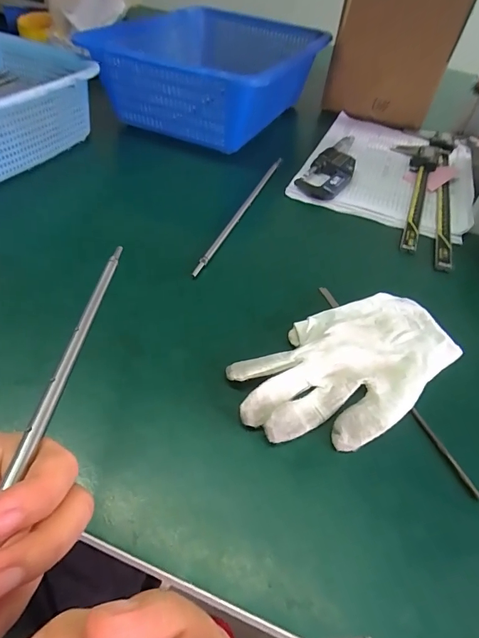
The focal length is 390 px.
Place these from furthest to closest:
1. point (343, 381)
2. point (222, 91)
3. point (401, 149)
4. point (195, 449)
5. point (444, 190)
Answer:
point (401, 149) → point (444, 190) → point (222, 91) → point (343, 381) → point (195, 449)

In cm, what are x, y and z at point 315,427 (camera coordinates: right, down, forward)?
(5.2, 7.4, 26.2)

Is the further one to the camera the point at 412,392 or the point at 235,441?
the point at 412,392

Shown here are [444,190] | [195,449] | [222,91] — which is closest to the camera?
[195,449]

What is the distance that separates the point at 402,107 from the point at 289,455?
24.66 inches

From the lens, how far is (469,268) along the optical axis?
42.1cm

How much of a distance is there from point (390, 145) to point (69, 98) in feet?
1.492

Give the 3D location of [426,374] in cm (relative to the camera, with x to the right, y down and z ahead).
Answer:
(14.2, 4.2, 29.4)

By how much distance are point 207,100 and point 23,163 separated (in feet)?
0.753

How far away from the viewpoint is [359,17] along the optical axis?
1.790ft

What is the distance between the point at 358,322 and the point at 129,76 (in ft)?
1.393

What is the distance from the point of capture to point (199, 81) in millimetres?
453

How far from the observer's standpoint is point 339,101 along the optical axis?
64.8 cm

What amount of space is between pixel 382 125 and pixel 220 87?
0.333m

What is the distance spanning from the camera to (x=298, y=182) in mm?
479

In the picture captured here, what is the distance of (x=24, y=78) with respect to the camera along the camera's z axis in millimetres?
501

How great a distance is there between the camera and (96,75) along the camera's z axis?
477mm

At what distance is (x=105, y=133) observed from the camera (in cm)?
54.4

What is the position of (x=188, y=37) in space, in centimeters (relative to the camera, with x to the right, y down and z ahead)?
(-8.4, -46.2, 63.8)

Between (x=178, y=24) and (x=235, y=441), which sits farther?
(x=178, y=24)

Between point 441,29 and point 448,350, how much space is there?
17.85 inches

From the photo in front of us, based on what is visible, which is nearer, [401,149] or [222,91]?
[222,91]

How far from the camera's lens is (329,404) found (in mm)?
271
